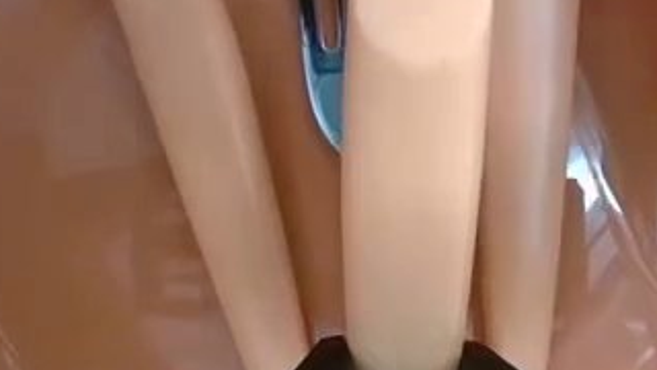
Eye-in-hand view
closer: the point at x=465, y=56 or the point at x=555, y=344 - the point at x=465, y=56
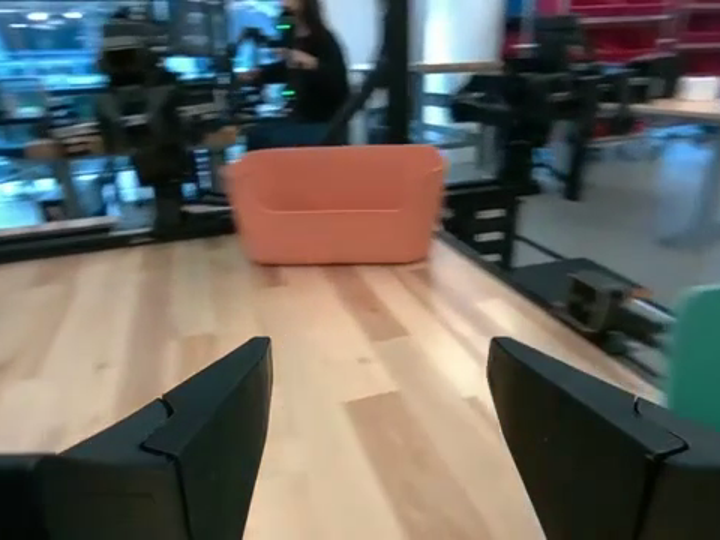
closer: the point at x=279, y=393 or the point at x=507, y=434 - the point at x=507, y=434
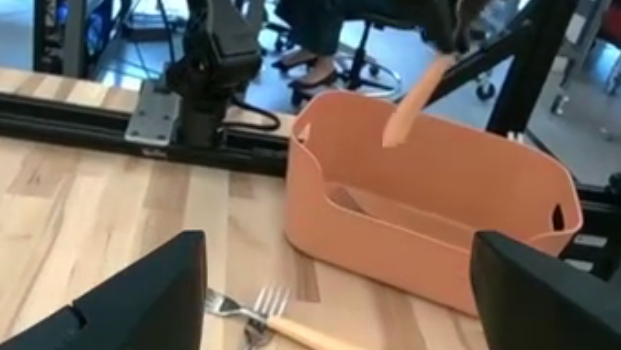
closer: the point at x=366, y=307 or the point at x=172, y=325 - the point at x=172, y=325
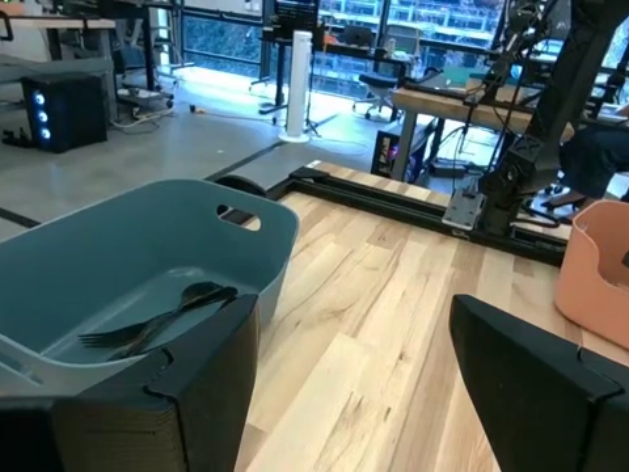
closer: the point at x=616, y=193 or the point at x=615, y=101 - the point at x=615, y=101
